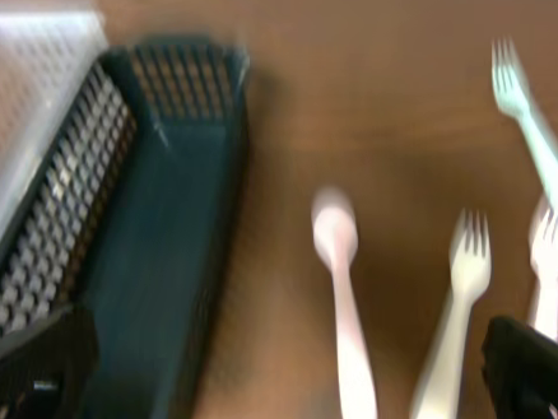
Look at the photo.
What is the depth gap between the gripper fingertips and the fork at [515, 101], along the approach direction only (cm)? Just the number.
29.2
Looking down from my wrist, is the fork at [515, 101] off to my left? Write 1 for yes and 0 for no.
0
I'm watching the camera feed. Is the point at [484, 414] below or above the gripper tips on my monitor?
below
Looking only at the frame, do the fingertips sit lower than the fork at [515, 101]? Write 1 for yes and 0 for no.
1
